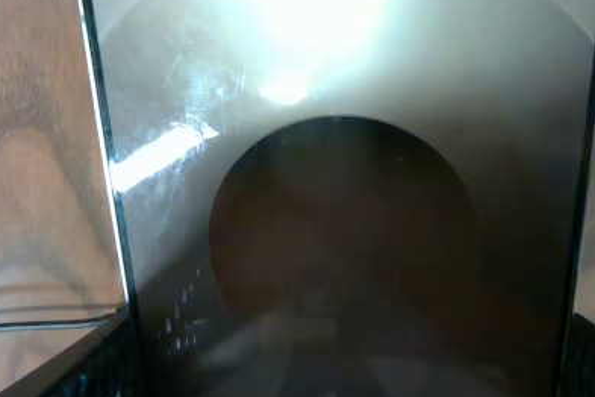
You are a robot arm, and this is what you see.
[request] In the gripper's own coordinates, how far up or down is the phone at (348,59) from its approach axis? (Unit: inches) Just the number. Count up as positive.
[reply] 2.1
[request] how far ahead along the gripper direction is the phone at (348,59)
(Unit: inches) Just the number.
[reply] 0.2
